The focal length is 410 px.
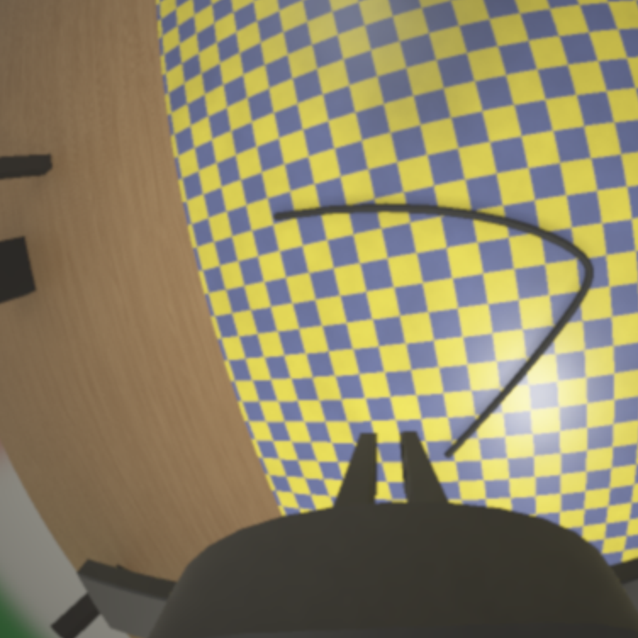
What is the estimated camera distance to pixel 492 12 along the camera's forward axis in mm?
195

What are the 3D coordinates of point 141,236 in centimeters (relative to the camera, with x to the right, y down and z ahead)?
(-64.0, -28.3, 136.7)

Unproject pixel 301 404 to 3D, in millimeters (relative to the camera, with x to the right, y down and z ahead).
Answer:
(-16, 73, 349)

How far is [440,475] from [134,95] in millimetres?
1499

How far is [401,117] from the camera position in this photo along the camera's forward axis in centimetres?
24.5

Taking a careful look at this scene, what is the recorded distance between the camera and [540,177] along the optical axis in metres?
0.22

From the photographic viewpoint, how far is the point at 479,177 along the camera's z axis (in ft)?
0.77

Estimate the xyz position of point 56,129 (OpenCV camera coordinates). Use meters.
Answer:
(-1.222, -0.818, 1.481)

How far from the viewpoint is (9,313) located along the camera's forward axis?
2.16 metres

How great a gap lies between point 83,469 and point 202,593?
2813 millimetres

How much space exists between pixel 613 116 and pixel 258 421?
37.6 cm

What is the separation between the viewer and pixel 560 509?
0.895ft

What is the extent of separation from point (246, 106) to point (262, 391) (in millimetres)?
240

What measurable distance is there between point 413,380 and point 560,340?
0.11 m

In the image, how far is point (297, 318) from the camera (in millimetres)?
324

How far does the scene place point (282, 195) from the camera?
29.9 cm

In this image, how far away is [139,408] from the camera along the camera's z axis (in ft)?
5.49
